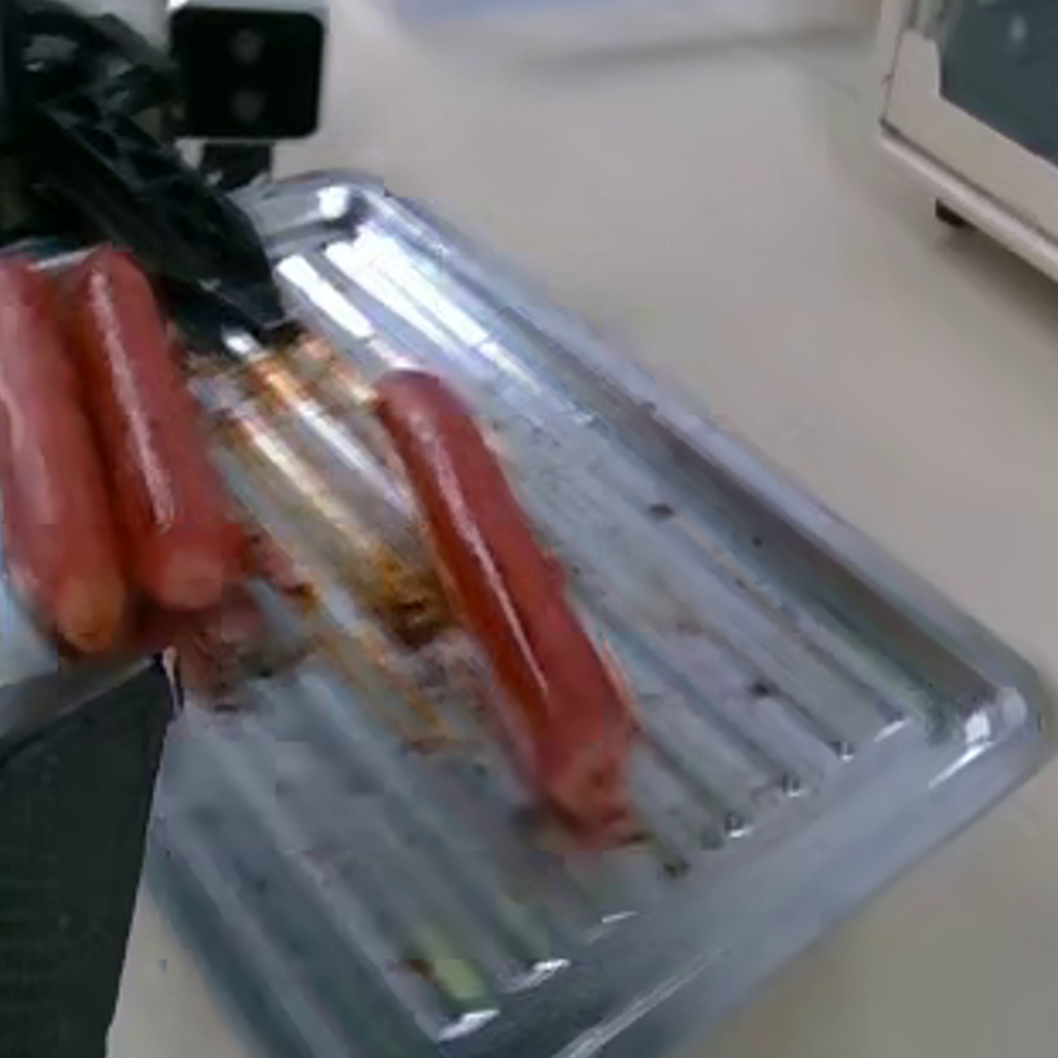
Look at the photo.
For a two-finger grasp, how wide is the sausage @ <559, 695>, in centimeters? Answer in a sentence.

In reality, the sausage @ <559, 695> is 2.1 centimeters wide.

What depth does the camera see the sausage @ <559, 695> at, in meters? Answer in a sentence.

The range from the camera to the sausage @ <559, 695> is 0.232 meters.

